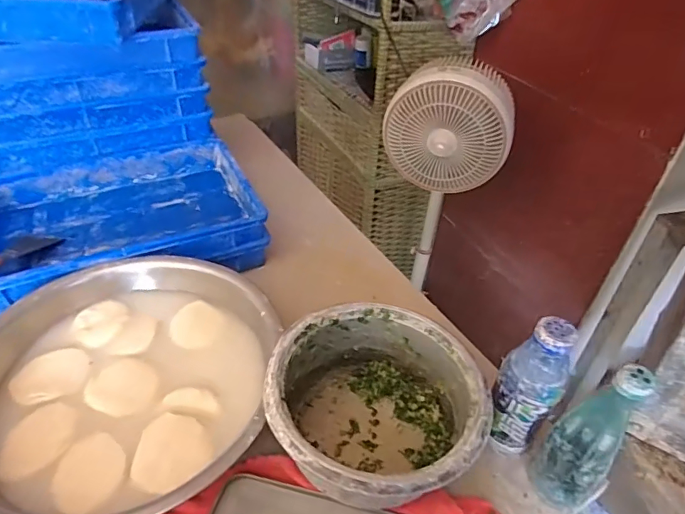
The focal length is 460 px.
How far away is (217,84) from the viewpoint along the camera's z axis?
6.530ft

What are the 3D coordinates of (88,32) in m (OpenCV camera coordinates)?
(-0.397, -0.351, 0.725)

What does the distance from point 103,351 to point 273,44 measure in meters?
1.531

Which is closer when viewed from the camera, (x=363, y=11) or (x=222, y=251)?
(x=222, y=251)

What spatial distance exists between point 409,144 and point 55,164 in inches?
26.93

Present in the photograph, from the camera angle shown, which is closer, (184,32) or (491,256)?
(184,32)

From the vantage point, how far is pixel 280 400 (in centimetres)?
50.8

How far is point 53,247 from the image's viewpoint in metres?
0.798

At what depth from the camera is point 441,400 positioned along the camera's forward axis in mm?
634

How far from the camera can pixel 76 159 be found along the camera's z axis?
881mm

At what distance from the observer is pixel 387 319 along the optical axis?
2.097 ft

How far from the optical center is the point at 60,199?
887 mm

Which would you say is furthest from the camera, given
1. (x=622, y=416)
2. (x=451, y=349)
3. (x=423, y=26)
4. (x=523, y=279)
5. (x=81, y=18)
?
(x=523, y=279)

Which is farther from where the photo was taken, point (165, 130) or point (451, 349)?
point (165, 130)

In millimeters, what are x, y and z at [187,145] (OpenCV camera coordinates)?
(-321, -233, 964)

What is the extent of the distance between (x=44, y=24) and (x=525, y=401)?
0.877m

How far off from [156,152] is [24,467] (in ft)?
2.017

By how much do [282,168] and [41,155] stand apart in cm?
52.9

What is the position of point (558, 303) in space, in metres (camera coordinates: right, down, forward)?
(0.568, 0.123, 1.219)

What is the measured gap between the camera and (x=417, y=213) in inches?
60.61

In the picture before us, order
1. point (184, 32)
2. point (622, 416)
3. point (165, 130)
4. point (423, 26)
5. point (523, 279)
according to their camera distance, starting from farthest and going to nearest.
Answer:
point (523, 279), point (423, 26), point (165, 130), point (184, 32), point (622, 416)

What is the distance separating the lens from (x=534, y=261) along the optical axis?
1284 millimetres

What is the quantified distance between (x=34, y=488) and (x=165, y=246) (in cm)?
35.3
